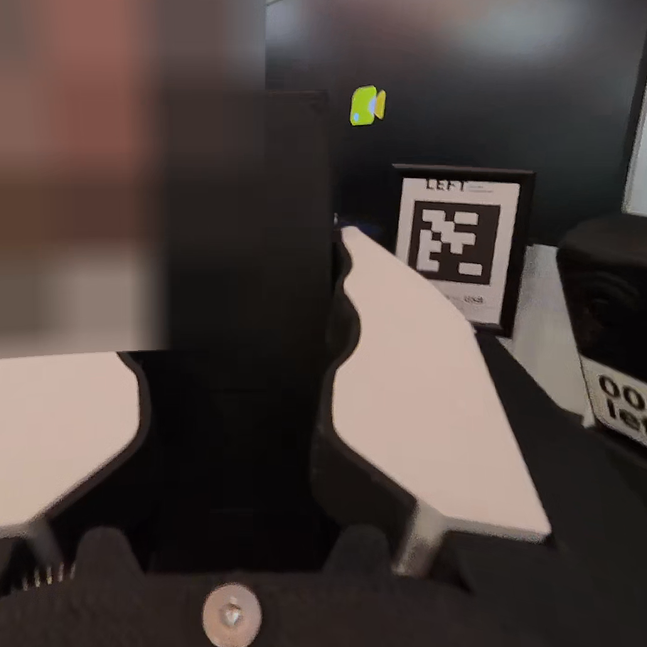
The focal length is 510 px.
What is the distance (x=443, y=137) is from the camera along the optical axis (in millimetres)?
1676

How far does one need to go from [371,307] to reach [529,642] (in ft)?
0.189

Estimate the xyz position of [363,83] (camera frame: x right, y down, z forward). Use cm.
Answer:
(13.8, -92.7, 188.1)

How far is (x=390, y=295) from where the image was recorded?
106 mm

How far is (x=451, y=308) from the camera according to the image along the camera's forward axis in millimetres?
104

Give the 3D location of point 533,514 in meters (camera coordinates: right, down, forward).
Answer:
(0.025, 0.023, 0.072)

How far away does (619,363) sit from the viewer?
0.186 meters

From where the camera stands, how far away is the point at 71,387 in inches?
3.04

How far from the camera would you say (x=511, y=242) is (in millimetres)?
975

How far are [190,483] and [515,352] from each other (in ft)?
9.782

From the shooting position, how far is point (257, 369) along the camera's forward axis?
0.120m

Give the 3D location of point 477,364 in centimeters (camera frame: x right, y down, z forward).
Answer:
(2.5, 0.6, 9.3)

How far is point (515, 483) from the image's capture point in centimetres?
7.5

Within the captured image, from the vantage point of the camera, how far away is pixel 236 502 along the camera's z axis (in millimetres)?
129

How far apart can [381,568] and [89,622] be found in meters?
0.032
